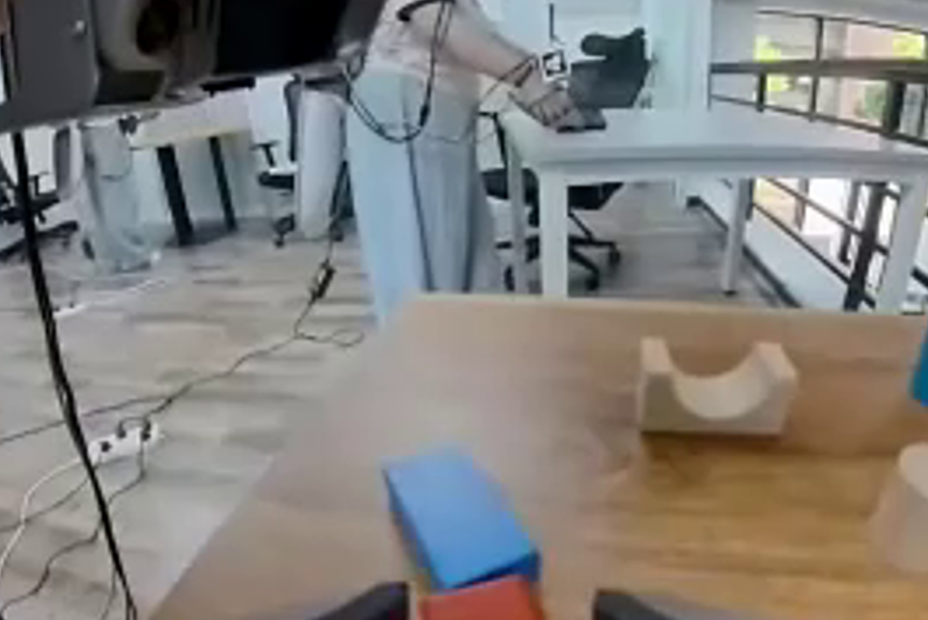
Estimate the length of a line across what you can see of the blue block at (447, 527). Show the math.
Actual size ≈ 3.2 cm
Endpoints: (410, 545), (506, 501)
Apparent size = √((506 − 410)² + (545 − 501)²) = 106 px
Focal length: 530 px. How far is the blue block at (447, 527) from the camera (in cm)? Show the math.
Distance from the camera = focal length × actual size / apparent size = 530 × 3.2 / 106 = 16.0 cm
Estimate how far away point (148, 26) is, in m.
0.118
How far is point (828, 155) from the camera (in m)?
1.008
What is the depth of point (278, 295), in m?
2.378
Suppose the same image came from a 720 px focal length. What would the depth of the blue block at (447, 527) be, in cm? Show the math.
Distance from the camera = focal length × actual size / apparent size = 720 × 3.2 / 106 = 21.7 cm
